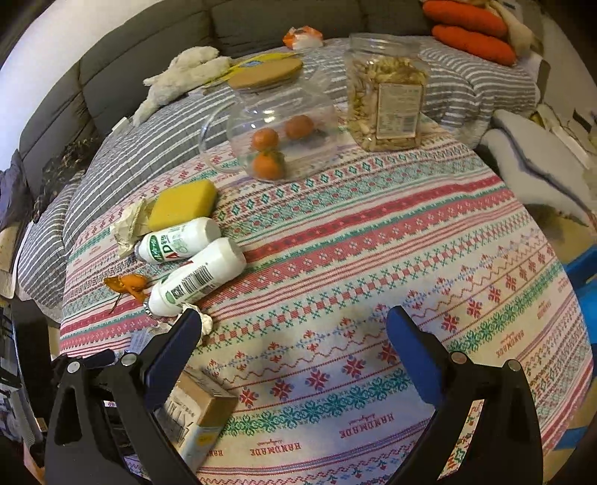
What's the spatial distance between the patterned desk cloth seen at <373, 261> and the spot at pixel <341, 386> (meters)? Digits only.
0.108
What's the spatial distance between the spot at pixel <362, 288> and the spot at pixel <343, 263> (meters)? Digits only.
0.029
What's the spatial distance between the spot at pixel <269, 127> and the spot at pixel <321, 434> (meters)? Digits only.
0.284
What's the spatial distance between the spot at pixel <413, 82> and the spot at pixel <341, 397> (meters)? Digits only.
0.315
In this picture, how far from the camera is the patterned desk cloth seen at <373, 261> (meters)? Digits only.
0.193
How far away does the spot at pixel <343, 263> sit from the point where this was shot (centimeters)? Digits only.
19.9
